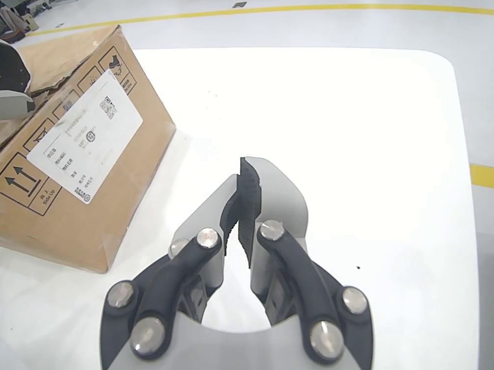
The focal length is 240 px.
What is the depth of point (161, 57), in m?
0.552
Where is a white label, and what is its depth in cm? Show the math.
Pixel: (81, 149)
Opposite edges: (65, 112), (120, 154)
Span in the image = sqrt((120 - 65)^2 + (154 - 112)^2) = 69 px
True span ≈ 7.2 cm
Depth = focal length * true span / span in the image = 240 * 7.2 / 69 = 25.0 cm
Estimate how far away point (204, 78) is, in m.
0.459
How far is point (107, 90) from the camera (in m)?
0.258
